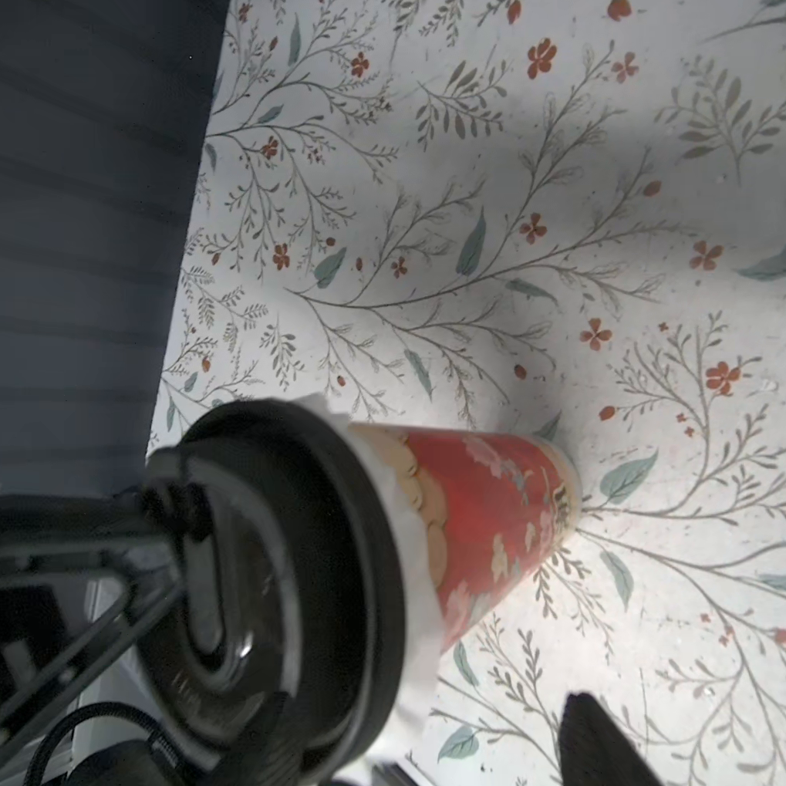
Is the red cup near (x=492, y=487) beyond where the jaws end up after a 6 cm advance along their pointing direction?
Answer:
yep
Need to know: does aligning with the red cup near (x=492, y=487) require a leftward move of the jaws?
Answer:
nope
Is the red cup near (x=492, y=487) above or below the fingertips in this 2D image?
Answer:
above
